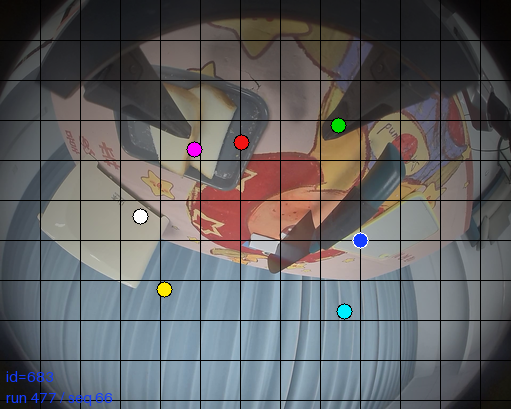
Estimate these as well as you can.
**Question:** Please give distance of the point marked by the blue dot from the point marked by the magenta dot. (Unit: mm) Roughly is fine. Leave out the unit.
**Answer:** 313

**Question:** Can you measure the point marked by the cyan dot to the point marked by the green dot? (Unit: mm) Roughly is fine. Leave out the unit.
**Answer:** 1582

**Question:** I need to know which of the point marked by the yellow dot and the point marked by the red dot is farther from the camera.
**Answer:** point marked by the yellow dot

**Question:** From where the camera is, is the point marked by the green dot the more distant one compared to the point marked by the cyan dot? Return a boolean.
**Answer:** false

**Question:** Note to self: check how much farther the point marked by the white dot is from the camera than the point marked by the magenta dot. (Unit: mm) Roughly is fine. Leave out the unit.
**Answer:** 98

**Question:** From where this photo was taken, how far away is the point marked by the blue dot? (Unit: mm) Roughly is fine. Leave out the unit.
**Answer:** 230

